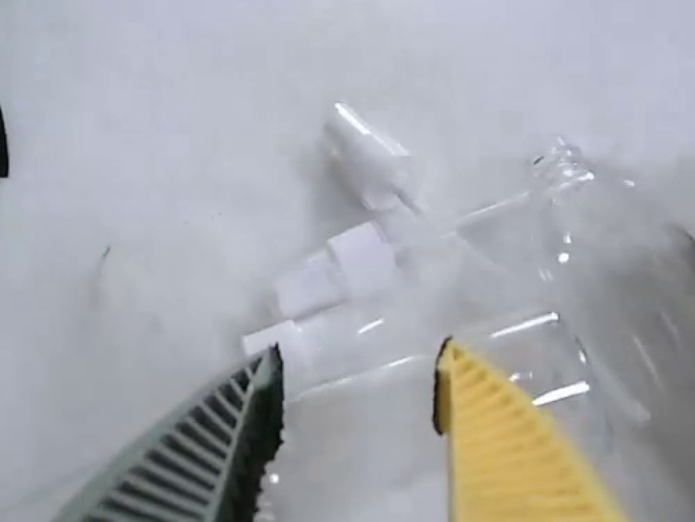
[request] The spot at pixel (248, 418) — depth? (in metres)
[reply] 0.106 m.
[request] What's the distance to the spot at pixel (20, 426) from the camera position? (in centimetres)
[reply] 20.5 cm.
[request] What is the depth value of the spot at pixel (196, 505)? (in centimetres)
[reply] 8.6 cm.
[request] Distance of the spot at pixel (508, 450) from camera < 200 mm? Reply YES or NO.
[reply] YES.
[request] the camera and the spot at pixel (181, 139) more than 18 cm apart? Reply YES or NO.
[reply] YES.
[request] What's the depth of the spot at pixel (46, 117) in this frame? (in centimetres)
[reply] 27.3 cm.
